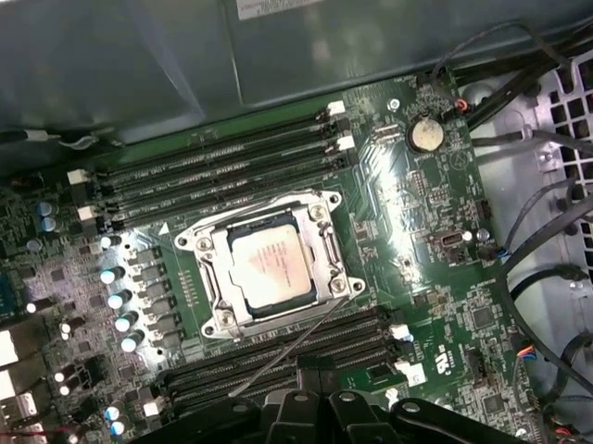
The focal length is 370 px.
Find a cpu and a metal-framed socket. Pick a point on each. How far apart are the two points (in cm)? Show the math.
Cpu: at (268, 269), depth ≈ 21.5 cm
Metal-framed socket: at (326, 244), depth ≈ 22.1 cm
Difference in the image plane ≈ 3.7 cm
Depth difference = 22.1 - 21.5 = 0.6 cm
Distance = √(difference in the image plane² + depth difference²) = √(3.7² + 0.6²) = 3.7 cm
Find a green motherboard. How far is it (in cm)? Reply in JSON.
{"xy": [435, 212], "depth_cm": 23.2}
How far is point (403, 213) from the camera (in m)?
0.230
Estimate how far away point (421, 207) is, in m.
0.231
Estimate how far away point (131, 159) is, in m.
0.214
